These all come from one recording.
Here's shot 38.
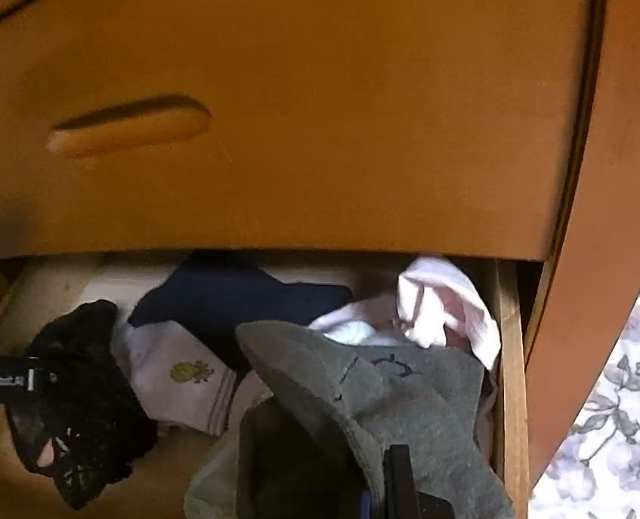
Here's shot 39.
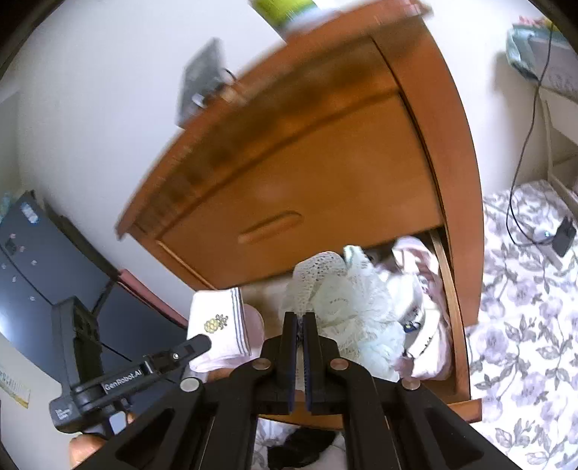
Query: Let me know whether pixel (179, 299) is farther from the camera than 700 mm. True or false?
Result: true
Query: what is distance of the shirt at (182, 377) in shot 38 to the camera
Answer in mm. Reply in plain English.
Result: Roughly 266 mm.
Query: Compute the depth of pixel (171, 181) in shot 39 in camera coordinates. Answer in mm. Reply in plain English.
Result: Depth: 269 mm.
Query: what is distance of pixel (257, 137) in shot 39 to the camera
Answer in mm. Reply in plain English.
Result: Roughly 218 mm.
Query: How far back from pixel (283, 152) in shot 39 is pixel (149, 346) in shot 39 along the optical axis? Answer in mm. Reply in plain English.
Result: Looks like 1010 mm.
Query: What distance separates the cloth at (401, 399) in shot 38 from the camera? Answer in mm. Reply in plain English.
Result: It's 155 mm away.
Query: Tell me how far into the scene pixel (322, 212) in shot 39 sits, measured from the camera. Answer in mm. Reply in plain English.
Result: The depth is 269 mm.
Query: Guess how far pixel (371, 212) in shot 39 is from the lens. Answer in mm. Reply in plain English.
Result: I'd say 253 mm.
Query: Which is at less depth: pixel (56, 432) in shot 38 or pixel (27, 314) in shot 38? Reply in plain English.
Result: Pixel (56, 432) in shot 38 is closest.
